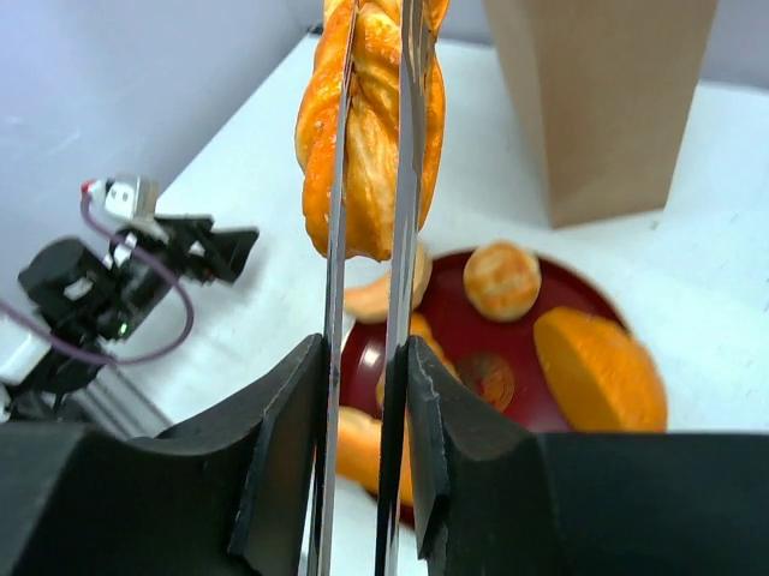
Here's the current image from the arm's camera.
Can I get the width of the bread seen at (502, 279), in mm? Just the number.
79
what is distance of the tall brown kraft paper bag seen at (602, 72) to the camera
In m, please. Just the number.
0.359
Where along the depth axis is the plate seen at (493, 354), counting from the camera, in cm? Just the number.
49.0
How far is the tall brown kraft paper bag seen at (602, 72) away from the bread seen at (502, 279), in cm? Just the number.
19.7
